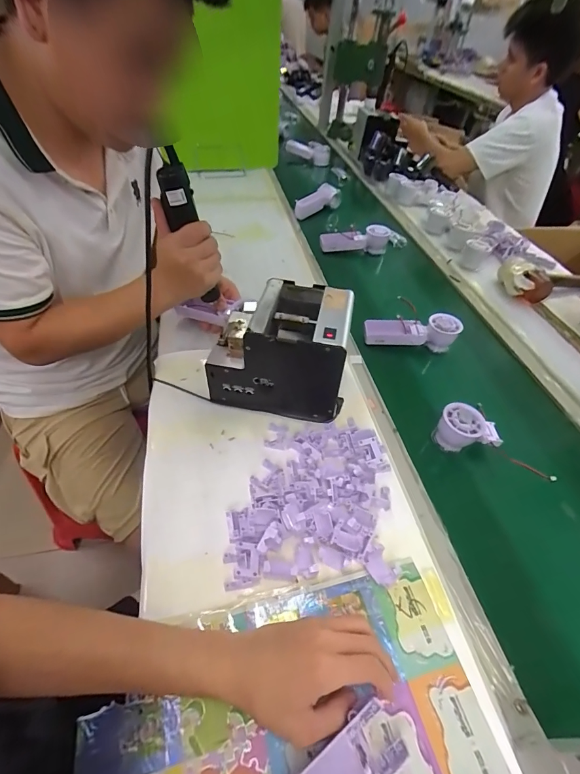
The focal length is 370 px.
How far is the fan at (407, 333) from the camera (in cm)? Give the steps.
Opposite edges: (364, 332), (461, 332)
Actual size ≈ 18.0 cm
Size in the image = 461 − 364 = 97 px
Depth = focal length × actual size ÷ size in the image = 370 × 18.0 ÷ 97 = 68.7 cm
